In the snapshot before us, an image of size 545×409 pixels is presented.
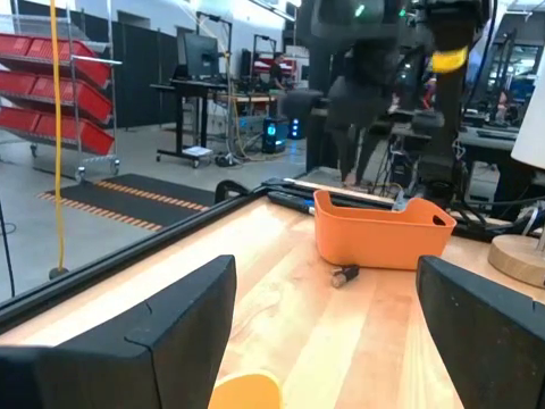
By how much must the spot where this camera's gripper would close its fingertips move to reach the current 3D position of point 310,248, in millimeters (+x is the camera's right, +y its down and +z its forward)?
(44, 50, 481)

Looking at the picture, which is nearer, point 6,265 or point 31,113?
point 6,265

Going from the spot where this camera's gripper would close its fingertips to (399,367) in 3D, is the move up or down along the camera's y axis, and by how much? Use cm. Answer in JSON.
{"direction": "down", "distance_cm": 13.2}

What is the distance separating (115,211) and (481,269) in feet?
10.46

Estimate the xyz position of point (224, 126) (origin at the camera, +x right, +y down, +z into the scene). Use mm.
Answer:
(-638, -1045, 5020)

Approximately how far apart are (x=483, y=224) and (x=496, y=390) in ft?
2.43

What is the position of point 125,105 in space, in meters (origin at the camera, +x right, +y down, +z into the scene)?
(-1.916, -1.302, 4.971)

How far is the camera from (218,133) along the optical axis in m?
5.15

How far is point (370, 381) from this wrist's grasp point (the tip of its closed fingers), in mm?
257

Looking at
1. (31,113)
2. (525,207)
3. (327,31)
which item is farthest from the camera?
(31,113)

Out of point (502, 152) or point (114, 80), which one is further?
point (114, 80)

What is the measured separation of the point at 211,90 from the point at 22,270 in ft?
9.53

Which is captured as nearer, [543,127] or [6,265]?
[543,127]

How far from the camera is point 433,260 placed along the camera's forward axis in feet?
0.32

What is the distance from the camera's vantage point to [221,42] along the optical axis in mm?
4692

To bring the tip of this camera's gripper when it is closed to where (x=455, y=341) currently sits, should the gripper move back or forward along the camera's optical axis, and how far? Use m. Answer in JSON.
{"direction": "back", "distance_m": 0.026}

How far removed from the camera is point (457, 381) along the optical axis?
3.25 inches

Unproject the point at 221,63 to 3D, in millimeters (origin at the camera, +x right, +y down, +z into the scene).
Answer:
(-617, -1751, 4625)

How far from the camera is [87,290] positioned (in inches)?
16.74

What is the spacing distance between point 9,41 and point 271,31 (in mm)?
3042

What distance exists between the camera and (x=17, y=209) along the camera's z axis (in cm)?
318.3

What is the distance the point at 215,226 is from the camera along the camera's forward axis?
648mm

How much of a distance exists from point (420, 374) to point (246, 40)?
16.051ft

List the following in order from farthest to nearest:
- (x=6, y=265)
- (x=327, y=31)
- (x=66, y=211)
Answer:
(x=66, y=211) > (x=6, y=265) > (x=327, y=31)

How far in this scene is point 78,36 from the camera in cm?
405.4

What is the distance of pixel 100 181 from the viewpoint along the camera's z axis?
413.1cm

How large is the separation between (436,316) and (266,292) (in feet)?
1.21
